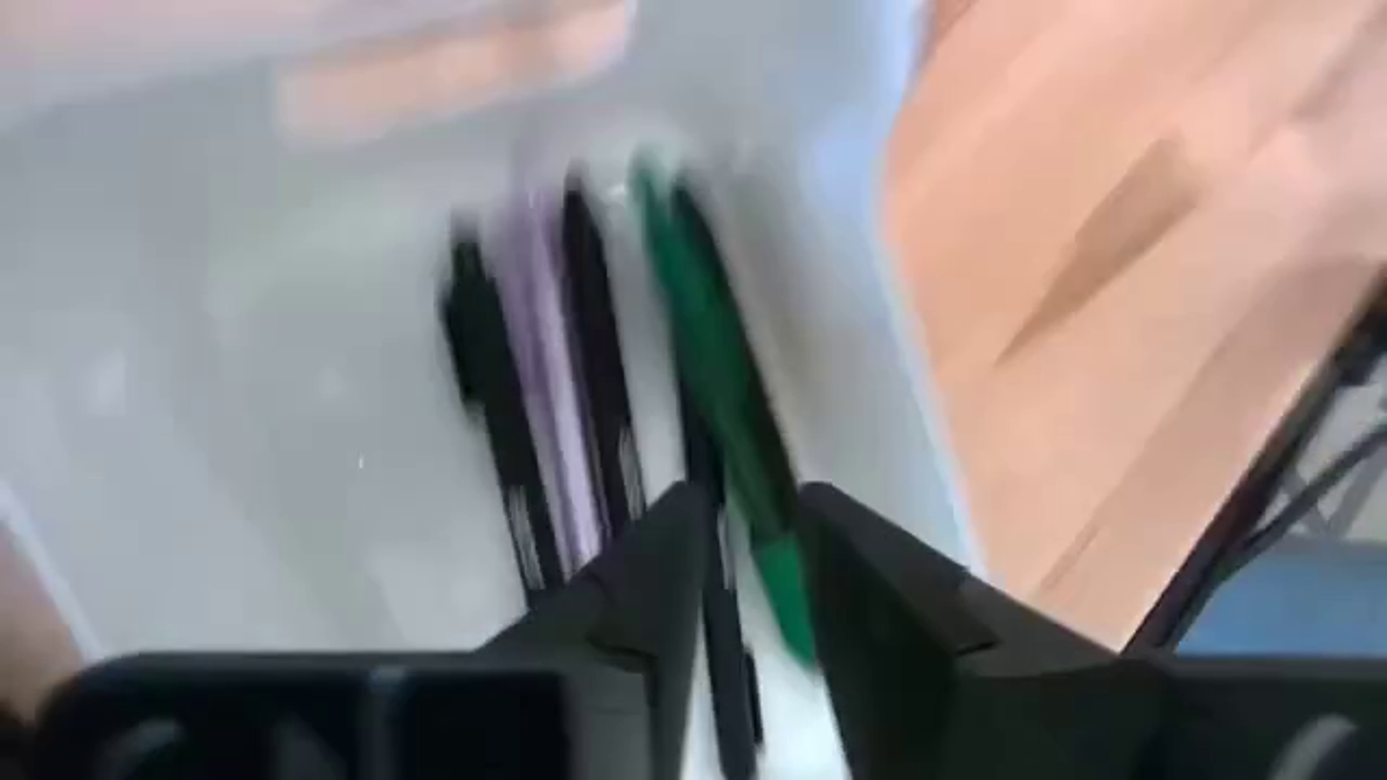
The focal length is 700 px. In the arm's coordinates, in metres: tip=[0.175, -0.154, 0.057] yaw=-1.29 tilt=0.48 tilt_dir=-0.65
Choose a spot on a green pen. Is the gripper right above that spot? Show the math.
Green pen: at (727, 391)
Going straight down, the gripper lands at: (625, 453)
Gap right in the picture ~ 0.027 m
Gap up in the picture ~ 0.015 m
Picture right, in the arm's axes = (cos(yaw), sin(yaw)) = (cos(-1.29), sin(-1.29)) = (0.277, -0.961)
Picture up, in the arm's axes = (-sin(yaw), cos(yaw)) = (0.961, 0.277)
Move = gap right * picture right + gap up * picture up = 0.027 * (0.277, -0.961) + 0.015 * (0.961, 0.277) = (0.022, -0.022) m
New position = tip + move = (0.175, -0.154) + (0.022, -0.022) = (0.197, -0.176) m
Length of the move = sqrt(0.022**2 + (-0.022)**2) = 0.031 m
Lined up (within 0.02 m)? 0.031 >= 0.02, so no
